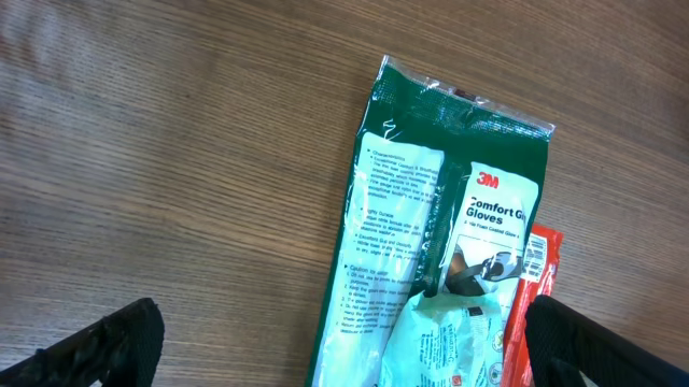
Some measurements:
**If you push the pack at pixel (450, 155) toward the centre of the photo, on which side of it are you, right or left?**
right

**If the gripper visits the pack and then comes home, is the homeward part of the trip rightward as seen from the wrist camera?**
no

